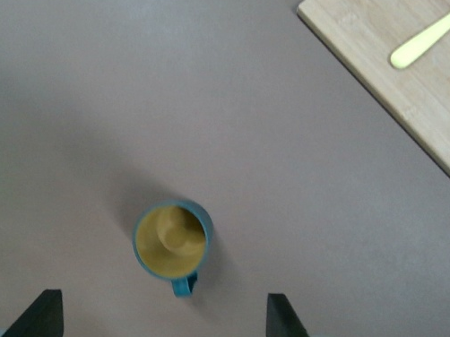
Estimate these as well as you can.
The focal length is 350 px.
Question: Does the cup sit sideways between the handle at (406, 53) and the image's right edge?
Answer: no

Question: Sliding the cup away from the handle? Push it right or left, as the camera sees it?
Answer: left

